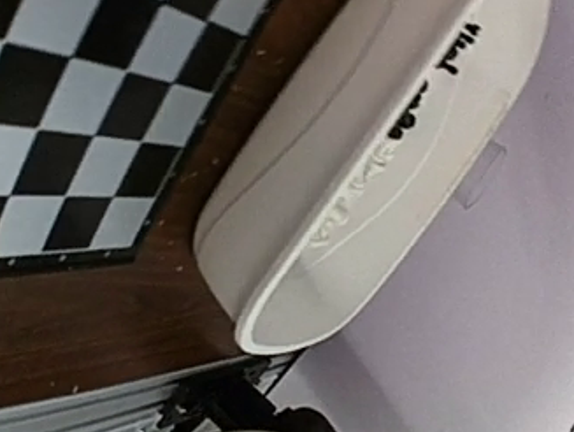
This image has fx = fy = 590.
Query: From where this photo was taken, how far away is point (137, 248)?
(a) 0.32 meters (b) 0.67 meters (c) 1.39 meters
Result: (a) 0.32 meters
Query: Tell me the distance from the viewpoint to point (257, 141).
(a) 0.36 meters (b) 0.20 meters (c) 0.63 meters
Result: (a) 0.36 meters
Query: Report the depth value at point (43, 343).
(a) 1.24 meters (b) 0.80 meters (c) 0.52 meters (d) 0.33 meters
Result: (d) 0.33 meters
Query: How far does the camera sit from point (487, 394)?
(a) 5.65 meters (b) 0.74 meters (c) 2.87 meters (d) 1.46 meters
Result: (b) 0.74 meters
Query: what depth is point (223, 109) at
(a) 0.34 meters (b) 0.24 meters (c) 0.48 meters
Result: (a) 0.34 meters
Query: Need depth of point (497, 281) from the camera.
(a) 1.44 meters (b) 0.75 meters
Result: (b) 0.75 meters
